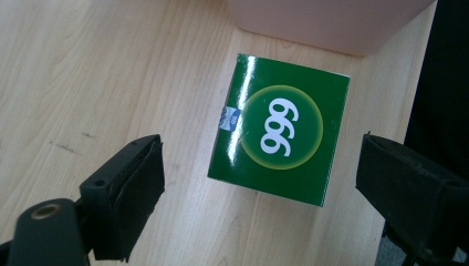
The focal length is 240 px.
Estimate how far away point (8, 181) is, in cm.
24.0
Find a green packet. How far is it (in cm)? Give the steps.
Location: (279, 125)
Edge pixels: (265, 191), (293, 64)
Span in the image = √((293 − 265)² + (191 − 64)²) = 130 px
Actual span ≈ 8.1 cm
Distance from the camera = focal length × actual span ÷ span in the image = 240 × 8.1 ÷ 130 = 15.0 cm
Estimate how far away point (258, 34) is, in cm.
23.5
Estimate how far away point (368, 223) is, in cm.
20.9
